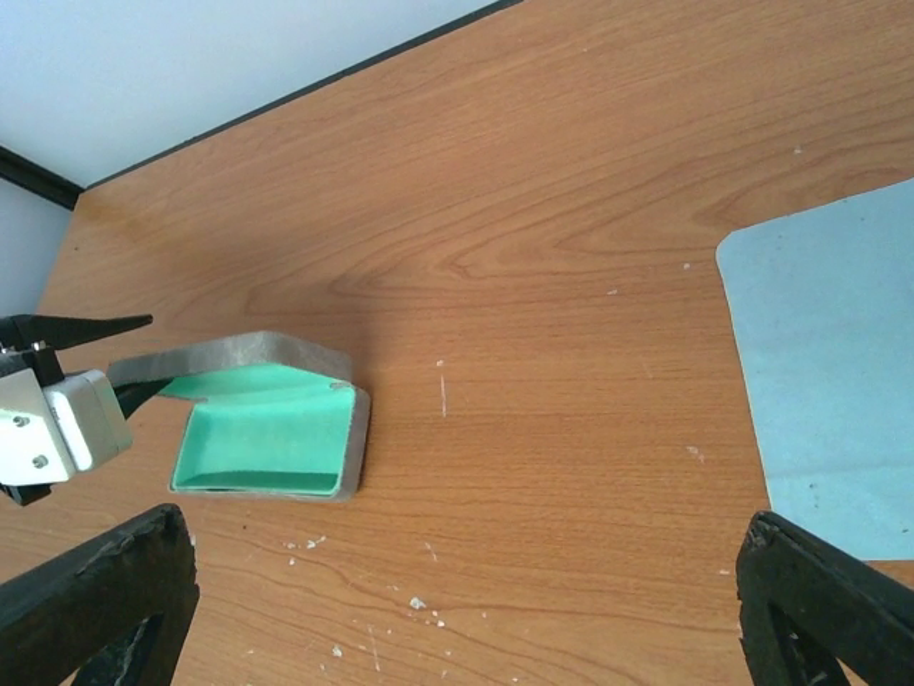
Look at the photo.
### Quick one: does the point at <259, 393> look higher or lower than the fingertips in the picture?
Higher.

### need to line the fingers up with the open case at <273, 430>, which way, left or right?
left

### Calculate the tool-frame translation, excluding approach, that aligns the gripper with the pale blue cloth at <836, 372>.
14 centimetres right, 4 centimetres down.

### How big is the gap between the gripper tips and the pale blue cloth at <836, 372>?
Roughly 19 centimetres.

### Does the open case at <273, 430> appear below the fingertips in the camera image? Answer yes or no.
No.

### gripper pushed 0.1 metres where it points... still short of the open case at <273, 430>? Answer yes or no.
Yes

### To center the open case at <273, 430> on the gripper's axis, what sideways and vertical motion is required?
13 centimetres left, 15 centimetres down.

